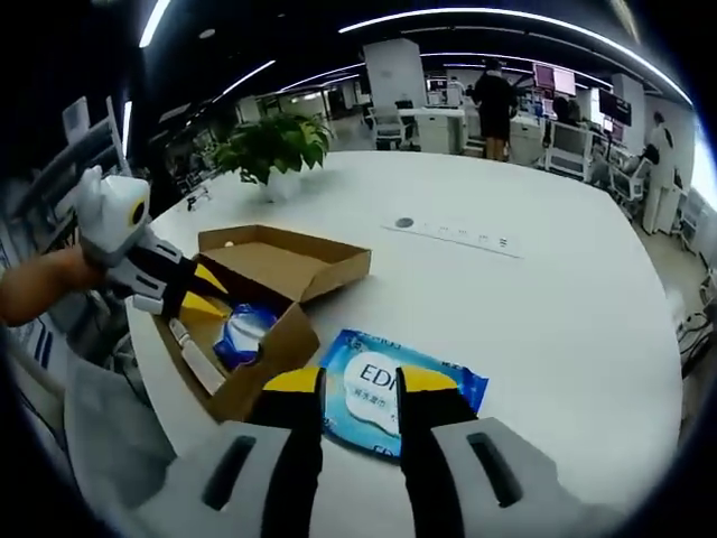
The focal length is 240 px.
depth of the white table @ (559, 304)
26.0 cm
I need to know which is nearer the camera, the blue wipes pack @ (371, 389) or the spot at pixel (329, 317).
the blue wipes pack @ (371, 389)
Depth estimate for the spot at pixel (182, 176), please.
408.6 cm
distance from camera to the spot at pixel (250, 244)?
47.6 cm
